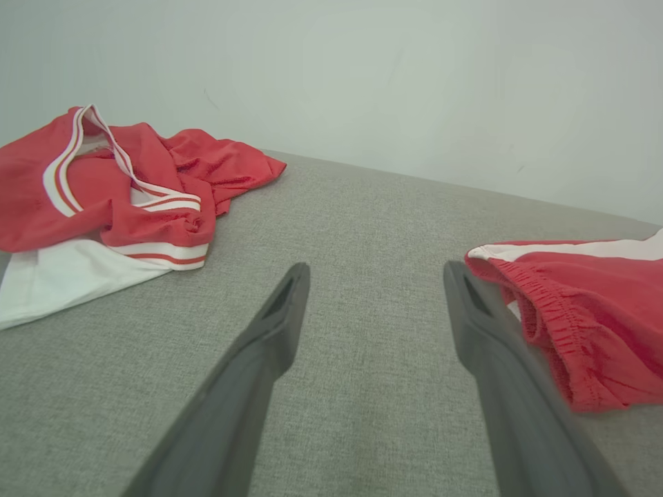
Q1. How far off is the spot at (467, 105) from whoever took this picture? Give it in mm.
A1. 568

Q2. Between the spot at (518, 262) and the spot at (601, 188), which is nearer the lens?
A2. spot at (518, 262)

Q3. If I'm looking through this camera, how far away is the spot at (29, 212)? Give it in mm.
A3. 270

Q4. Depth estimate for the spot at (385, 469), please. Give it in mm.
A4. 164

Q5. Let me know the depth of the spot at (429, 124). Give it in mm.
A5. 595

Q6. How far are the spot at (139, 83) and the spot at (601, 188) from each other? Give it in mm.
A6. 891

